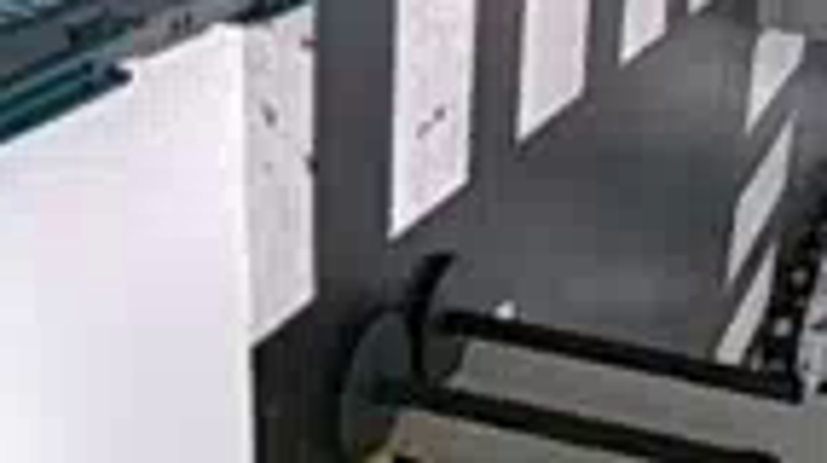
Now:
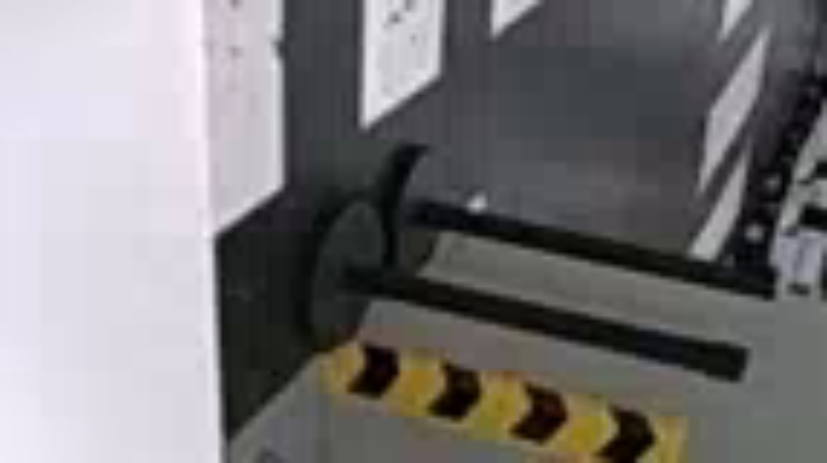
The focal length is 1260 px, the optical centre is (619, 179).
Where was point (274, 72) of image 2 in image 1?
[306, 187]
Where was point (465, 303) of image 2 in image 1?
[496, 413]
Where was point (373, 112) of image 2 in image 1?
[401, 222]
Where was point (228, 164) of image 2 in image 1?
[264, 277]
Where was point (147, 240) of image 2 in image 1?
[189, 394]
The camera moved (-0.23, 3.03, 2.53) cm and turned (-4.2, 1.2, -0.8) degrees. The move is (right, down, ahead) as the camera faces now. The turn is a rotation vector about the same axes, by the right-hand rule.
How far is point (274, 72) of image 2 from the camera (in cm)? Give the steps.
In image 1: (306, 187)
Lens distortion: small
Without the rotation = (306, 187) rotated by (4.2, -1.2, 0.8) degrees = (278, 90)
Parallax in y = 90 - 72 = 18 px
Pixels from centre = 90 - 179 = -89 px
Depth = (focal length * move down - pixels from centre * move ahead) / parallax = (1260 * 3.03 - (-89) * 2.53) / 18 = (3817.8 - (-225.17)) / 18 = 4042.97 / 18 = 224.6 cm
